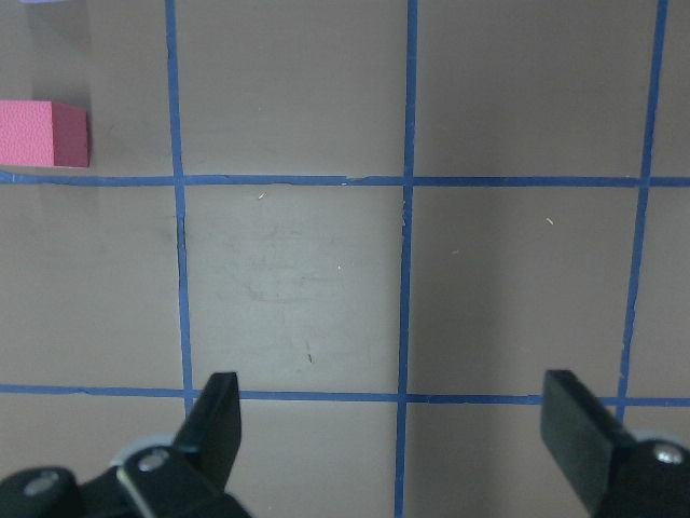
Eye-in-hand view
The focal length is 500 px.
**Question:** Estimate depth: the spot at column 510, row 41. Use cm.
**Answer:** 49.4 cm.

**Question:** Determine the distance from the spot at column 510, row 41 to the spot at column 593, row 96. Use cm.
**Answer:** 9.9 cm.

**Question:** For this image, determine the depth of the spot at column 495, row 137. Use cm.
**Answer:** 50.9 cm.

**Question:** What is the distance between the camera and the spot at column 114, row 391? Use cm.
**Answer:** 56.8 cm.

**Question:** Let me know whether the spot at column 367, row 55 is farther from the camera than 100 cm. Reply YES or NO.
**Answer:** NO.

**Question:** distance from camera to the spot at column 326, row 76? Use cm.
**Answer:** 50.5 cm.

